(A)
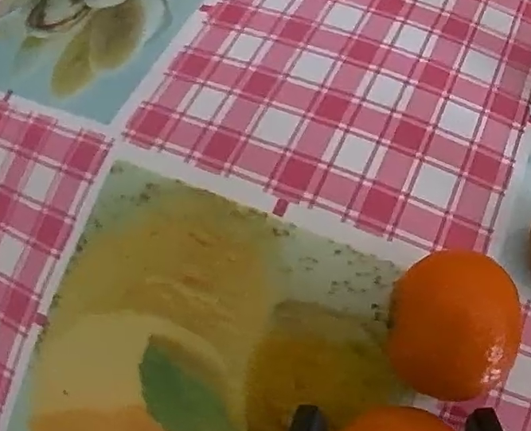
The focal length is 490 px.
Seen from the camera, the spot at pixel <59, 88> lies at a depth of 17.2 cm.
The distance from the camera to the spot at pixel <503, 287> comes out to 10.0 cm.
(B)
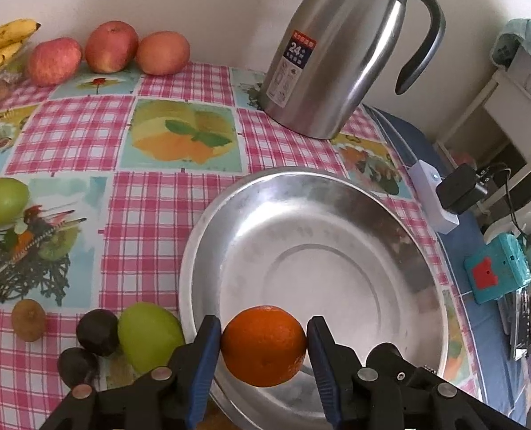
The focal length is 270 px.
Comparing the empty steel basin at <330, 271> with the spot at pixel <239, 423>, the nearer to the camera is the spot at pixel <239, 423>.
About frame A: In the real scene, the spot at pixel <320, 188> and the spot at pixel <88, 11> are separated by 13.0 cm, point to point.
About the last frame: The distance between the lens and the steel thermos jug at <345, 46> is 24.5 cm.
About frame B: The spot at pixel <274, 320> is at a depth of 10.7 cm.
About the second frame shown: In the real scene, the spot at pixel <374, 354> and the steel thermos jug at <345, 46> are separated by 29.2 cm, point to point.
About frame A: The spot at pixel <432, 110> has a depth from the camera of 15.1 cm.
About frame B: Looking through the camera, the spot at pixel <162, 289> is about 17.1 cm away.
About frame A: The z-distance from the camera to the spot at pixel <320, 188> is 14.5 cm.
